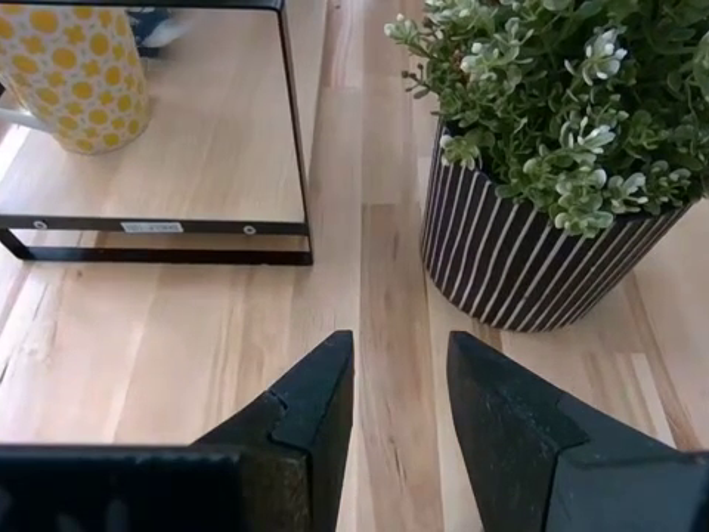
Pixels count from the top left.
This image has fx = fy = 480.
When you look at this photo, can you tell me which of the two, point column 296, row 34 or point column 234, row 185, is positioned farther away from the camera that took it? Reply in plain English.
It's point column 296, row 34.

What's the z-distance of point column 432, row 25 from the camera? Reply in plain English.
It's 204 millimetres away.

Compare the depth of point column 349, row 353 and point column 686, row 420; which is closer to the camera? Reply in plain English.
Point column 349, row 353 sits closer.

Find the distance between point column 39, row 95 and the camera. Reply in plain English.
I'd say 282 millimetres.

